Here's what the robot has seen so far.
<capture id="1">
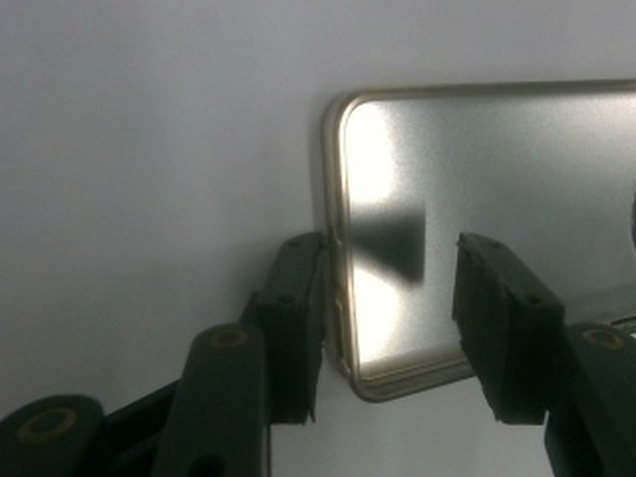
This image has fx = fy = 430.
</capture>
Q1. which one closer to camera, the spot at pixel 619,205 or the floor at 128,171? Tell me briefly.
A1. The floor at 128,171 is nearer.

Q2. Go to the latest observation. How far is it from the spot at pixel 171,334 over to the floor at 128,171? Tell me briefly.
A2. Around 3.8 cm, point to point.

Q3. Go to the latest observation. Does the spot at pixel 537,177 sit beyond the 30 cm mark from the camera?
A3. no

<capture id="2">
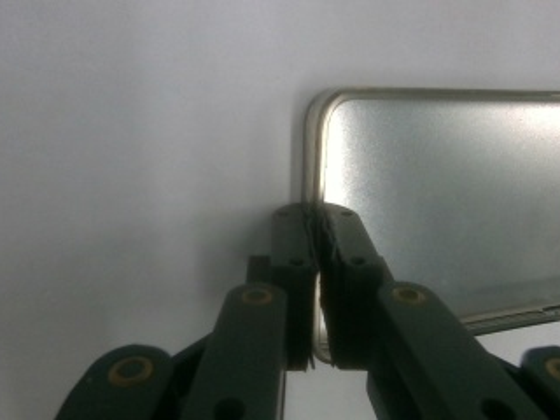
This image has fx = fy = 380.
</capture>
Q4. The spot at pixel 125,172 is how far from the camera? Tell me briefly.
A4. I'd estimate 9.0 cm.

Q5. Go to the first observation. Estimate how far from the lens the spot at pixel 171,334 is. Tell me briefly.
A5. That's 10.3 cm.

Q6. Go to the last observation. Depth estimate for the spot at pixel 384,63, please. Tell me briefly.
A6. It's about 9.6 cm away.

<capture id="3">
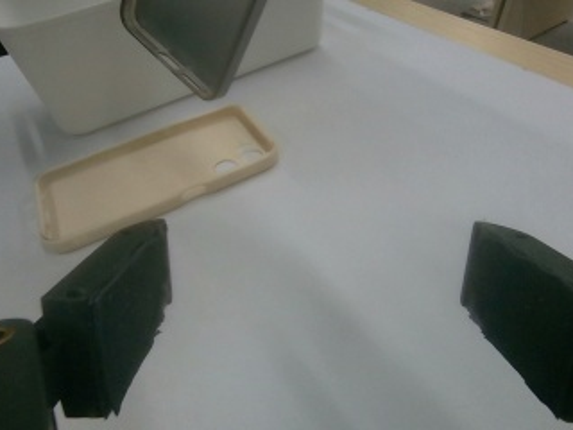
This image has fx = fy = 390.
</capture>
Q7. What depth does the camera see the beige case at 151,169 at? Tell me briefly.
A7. About 28.4 cm.

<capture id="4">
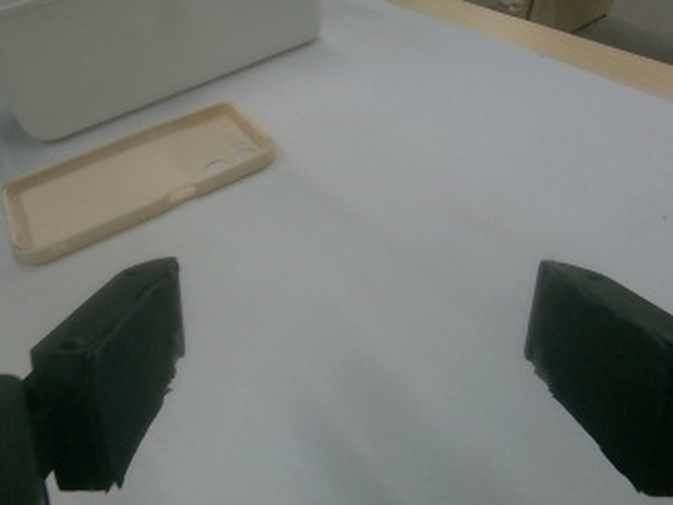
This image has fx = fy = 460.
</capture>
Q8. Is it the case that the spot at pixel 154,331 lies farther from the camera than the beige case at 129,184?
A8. no

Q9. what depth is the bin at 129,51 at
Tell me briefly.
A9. Around 31.6 cm.

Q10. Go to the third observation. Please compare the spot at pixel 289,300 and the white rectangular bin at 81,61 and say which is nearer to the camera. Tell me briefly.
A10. Pretty sure it's the spot at pixel 289,300.

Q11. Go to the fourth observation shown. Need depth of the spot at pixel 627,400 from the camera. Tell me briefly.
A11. 7.4 cm from the camera.

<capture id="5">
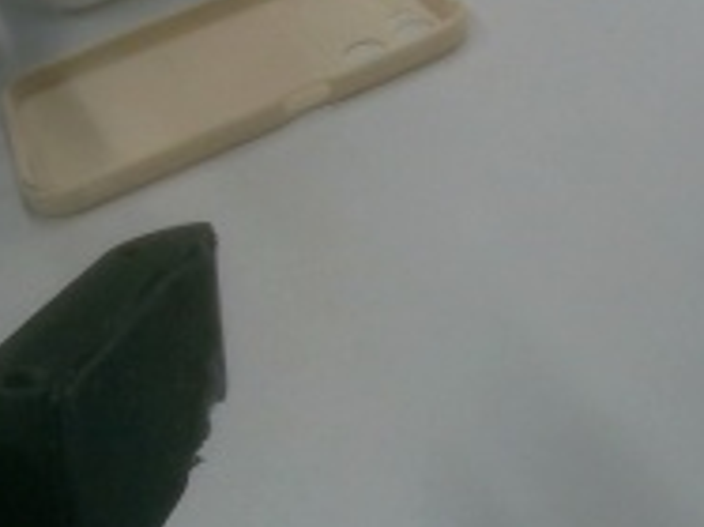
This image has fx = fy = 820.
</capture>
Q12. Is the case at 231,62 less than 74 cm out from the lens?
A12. yes

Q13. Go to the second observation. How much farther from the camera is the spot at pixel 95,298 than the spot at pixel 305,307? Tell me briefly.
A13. Something like 2.2 cm.

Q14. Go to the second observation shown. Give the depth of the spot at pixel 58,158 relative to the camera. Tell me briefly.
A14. Estimated at 8.5 cm.

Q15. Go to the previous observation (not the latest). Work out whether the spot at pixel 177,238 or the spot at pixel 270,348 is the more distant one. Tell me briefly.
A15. The spot at pixel 177,238 lies farther out.

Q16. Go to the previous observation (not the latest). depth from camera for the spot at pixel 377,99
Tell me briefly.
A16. Roughly 34.5 cm.

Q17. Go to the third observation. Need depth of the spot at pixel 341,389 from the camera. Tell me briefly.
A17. Roughly 17.6 cm from the viewpoint.

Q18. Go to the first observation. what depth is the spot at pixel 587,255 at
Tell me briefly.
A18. Maybe 13.4 cm.

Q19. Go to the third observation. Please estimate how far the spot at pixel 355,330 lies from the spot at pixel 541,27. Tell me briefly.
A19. About 216.3 cm apart.

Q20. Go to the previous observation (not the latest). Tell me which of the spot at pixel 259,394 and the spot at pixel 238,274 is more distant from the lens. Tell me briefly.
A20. The spot at pixel 238,274 is deeper.

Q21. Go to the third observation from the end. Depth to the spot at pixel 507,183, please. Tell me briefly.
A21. Looks like 25.6 cm.

